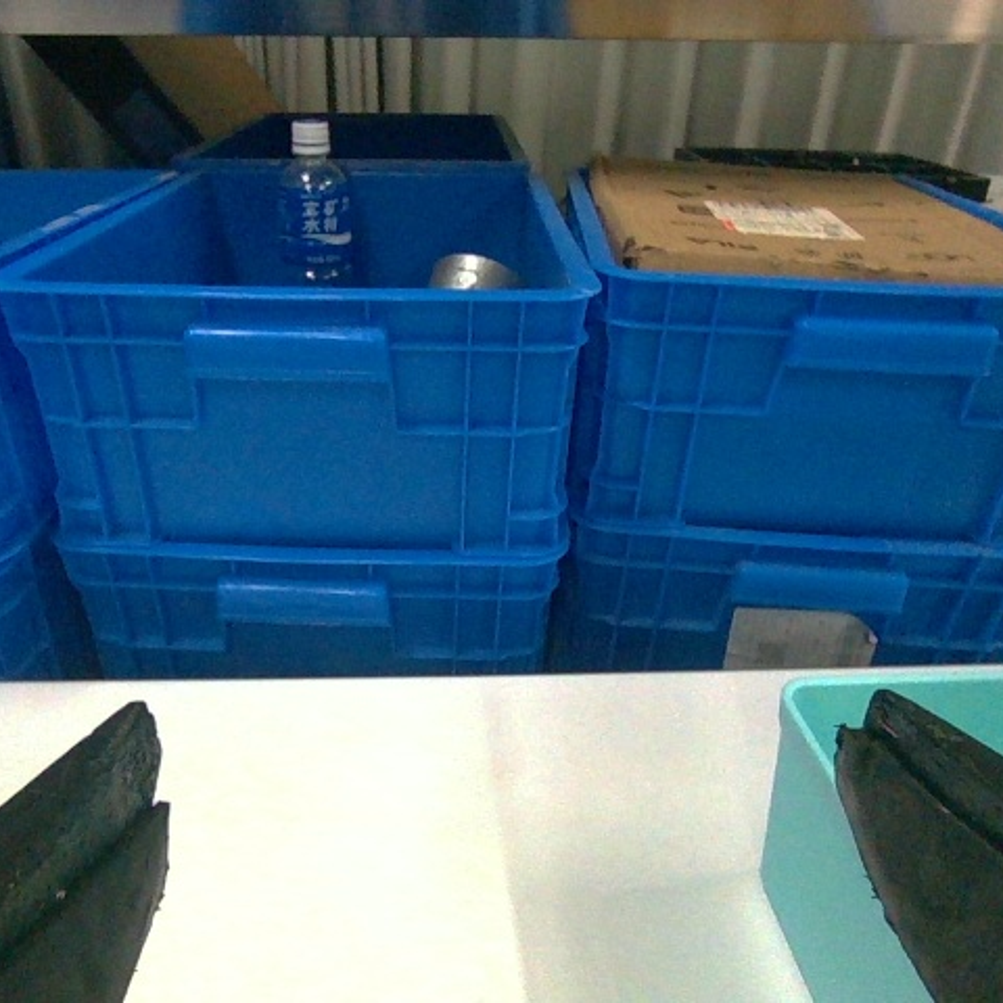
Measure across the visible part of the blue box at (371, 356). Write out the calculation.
Real span ≈ 28.9 cm
Edges: (22, 348), (573, 362)
Span in the image = sqrt((573 - 22)^2 + (362 - 348)^2) = 551 px
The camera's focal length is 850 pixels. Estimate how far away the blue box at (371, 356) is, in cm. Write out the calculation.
Depth = focal length * real span / span in the image = 850 * 28.9 / 551 = 44.6 cm
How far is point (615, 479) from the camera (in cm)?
52.3
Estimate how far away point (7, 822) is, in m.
0.079
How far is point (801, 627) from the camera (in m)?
0.565
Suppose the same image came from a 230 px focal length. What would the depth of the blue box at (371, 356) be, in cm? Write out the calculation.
Depth = focal length * real span / span in the image = 230 * 28.9 / 551 = 12.1 cm
